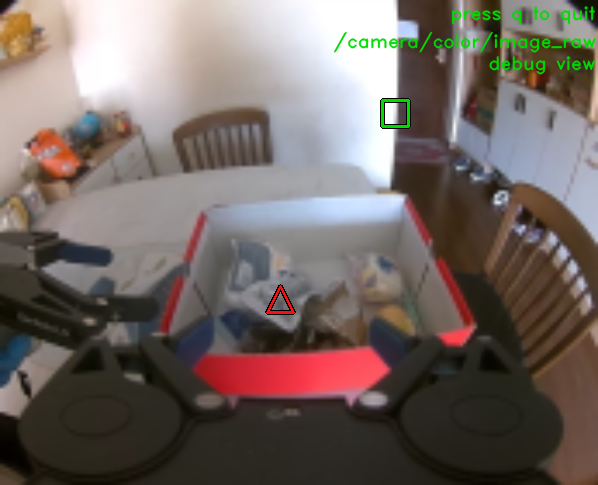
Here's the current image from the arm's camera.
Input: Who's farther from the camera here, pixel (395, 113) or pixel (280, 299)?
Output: pixel (395, 113)
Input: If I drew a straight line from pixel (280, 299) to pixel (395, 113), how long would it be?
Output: 121.7 cm
